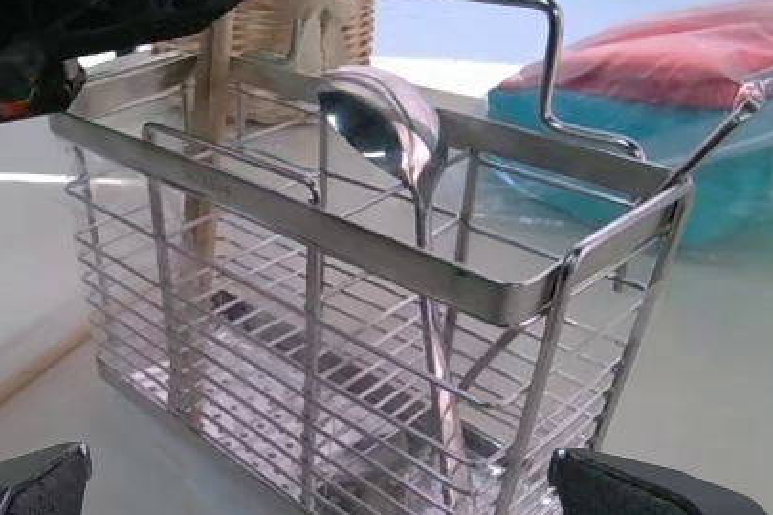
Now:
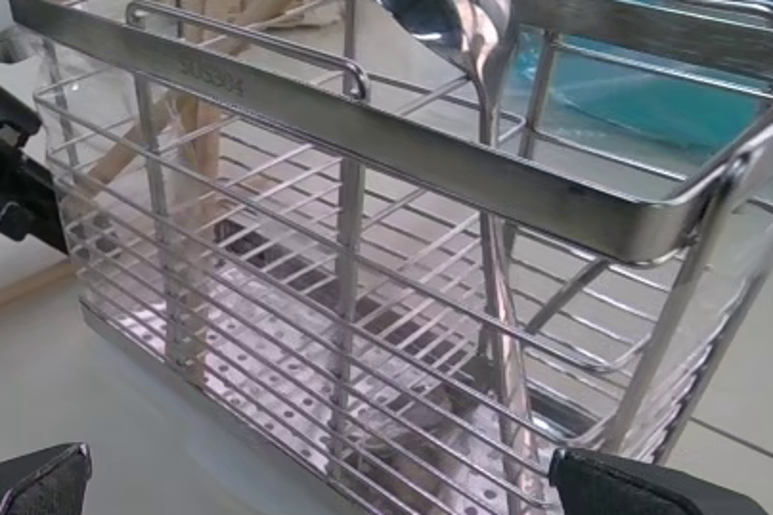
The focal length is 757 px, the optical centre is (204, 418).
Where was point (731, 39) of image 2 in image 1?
[602, 162]
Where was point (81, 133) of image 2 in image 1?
[102, 218]
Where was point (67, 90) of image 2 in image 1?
[92, 184]
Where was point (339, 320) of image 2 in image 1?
[306, 371]
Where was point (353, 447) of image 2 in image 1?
[324, 479]
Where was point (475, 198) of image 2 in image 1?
[398, 277]
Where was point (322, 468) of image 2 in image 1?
[297, 497]
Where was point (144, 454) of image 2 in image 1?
[148, 487]
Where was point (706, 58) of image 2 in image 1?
[586, 175]
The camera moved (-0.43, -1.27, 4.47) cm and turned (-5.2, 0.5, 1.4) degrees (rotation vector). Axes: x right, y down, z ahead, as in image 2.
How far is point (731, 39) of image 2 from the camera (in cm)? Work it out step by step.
Match in image 1: (602, 162)
Lens distortion: too large to triangulate
Estimated depth ≈ 15.7 cm
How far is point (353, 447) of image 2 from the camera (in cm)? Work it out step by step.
Match in image 1: (324, 479)
Lens distortion: small
Without the rotation = (324, 479) rotated by (5.2, -0.5, -1.4) degrees = (317, 407)
Disparity in y = 407 - 447 = -40 px
Pixels from centre = 407 - 418 = -11 px
Depth = (focal length * move down - pixels from centre * move ahead) / disparity = (757 * (-1.27) - (-11) * 4.47) / (-40) = (-961.39 - (-49.17)) / (-40) = -912.22 / (-40) = 22.8 cm
